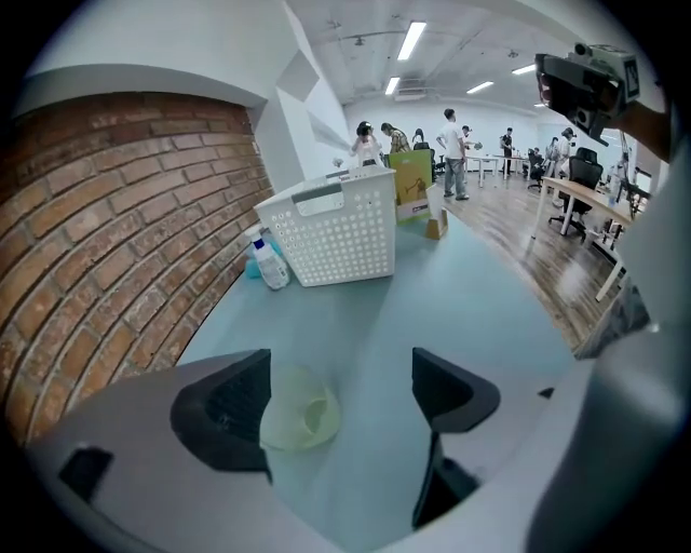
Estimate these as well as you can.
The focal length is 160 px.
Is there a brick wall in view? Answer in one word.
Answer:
Yes
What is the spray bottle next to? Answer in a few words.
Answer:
the white basket
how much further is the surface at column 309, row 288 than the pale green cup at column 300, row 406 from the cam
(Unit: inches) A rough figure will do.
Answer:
Close to 8 inches.
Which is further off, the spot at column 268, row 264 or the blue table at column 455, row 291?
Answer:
The spot at column 268, row 264 is further.
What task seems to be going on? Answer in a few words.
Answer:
picking up a pale green cup
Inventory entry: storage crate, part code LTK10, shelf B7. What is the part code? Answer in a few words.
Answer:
LTK10
